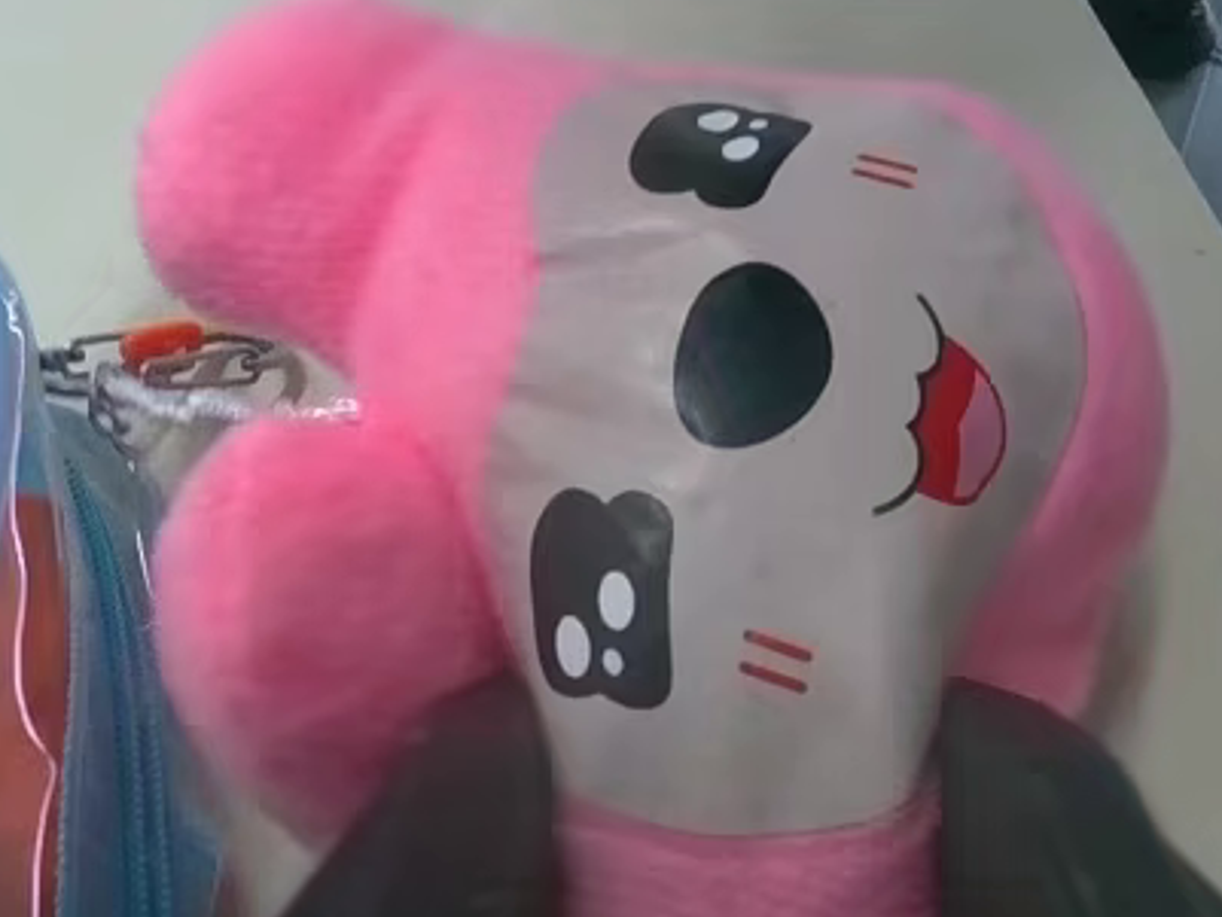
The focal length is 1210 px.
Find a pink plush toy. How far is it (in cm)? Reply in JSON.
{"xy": [760, 376], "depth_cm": 8.9}
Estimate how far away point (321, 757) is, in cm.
9.2
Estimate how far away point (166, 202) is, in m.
0.113
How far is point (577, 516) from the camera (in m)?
0.089
